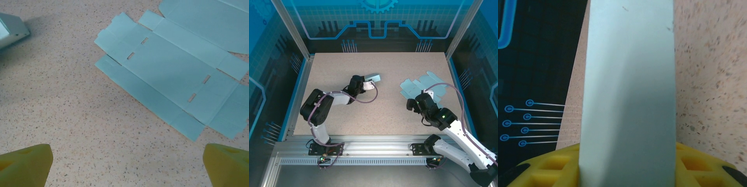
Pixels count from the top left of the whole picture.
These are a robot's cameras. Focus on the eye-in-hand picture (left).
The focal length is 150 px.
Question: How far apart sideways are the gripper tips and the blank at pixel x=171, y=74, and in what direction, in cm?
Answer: Probably 8.6 cm to the right.

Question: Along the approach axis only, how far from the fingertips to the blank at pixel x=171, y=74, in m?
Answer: Estimated 0.212 m.

